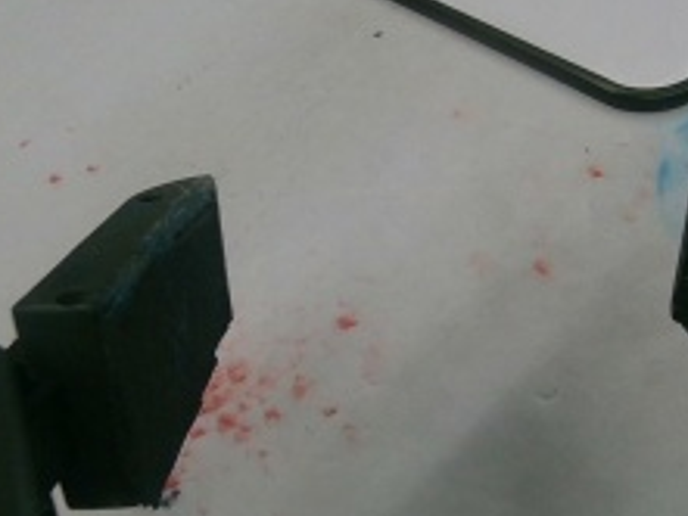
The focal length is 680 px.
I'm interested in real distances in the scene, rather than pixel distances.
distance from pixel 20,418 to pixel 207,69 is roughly 17 cm
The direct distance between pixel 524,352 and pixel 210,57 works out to 14 cm.
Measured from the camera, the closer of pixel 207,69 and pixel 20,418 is pixel 20,418.
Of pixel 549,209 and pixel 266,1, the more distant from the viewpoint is pixel 266,1.
